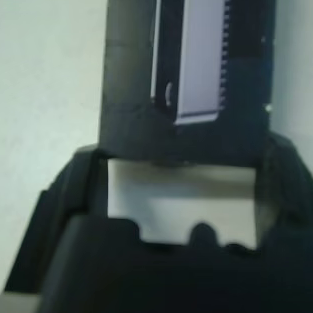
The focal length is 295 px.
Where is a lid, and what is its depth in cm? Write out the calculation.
Location: (188, 37)
Edge pixels: (106, 38), (272, 47)
Apparent span = √((272 − 106)² + (47 − 38)²) = 166 px
Actual span ≈ 5.5 cm
Distance from the camera = focal length × actual span / apparent span = 295 × 5.5 / 166 = 9.8 cm
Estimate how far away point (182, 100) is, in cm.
9.4
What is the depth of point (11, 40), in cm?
14.8
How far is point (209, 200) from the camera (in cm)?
10.9
